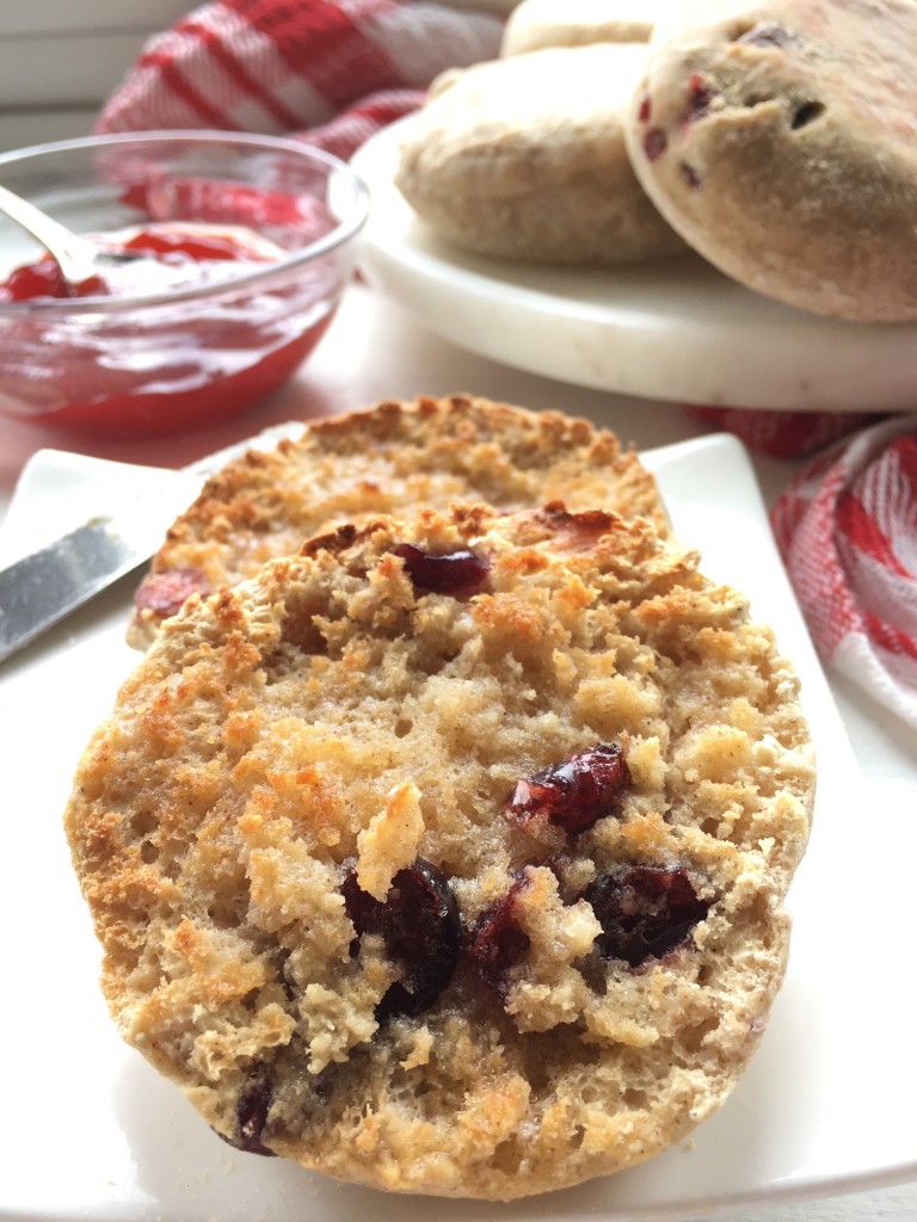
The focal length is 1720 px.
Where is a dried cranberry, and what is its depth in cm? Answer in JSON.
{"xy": [411, 932], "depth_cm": 20.0}
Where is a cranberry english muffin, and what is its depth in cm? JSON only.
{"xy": [451, 852], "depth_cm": 20.8}
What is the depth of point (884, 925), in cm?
21.9
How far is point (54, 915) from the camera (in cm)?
22.5
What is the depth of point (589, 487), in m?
0.274
